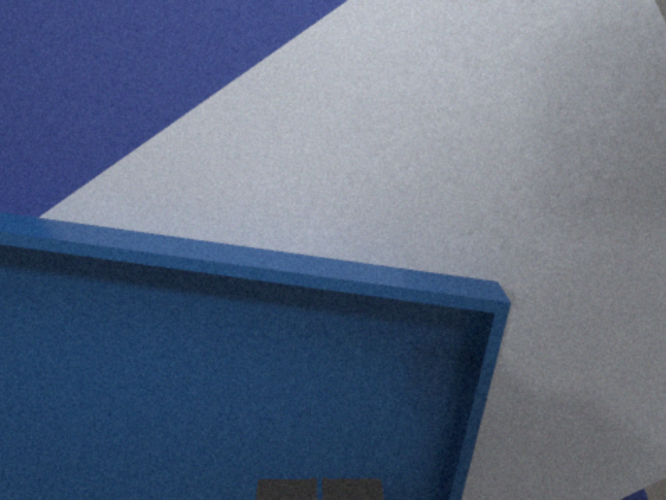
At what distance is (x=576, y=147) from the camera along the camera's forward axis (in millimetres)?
291

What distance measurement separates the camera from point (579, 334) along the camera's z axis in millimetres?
319

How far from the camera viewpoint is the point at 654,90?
0.932 ft

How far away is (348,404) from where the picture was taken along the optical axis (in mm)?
328

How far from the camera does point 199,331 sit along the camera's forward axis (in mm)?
316

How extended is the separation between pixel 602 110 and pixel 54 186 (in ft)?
0.789

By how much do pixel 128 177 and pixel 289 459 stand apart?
16.0 centimetres

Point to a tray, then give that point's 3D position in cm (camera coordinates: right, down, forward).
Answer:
(175,364), at (-7.6, 5.5, 32.1)

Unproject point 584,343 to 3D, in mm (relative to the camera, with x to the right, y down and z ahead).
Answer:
(119, 44, 321)

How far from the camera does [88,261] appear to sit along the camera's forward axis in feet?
0.999

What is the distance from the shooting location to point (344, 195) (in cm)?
29.8

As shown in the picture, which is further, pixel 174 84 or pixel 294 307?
pixel 294 307

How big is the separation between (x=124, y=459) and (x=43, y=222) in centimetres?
12.9

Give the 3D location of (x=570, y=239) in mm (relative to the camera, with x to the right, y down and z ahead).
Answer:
(106, -5, 305)

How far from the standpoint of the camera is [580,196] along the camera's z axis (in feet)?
0.979

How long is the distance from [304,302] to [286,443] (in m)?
0.078

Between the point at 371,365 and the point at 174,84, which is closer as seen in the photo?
the point at 174,84
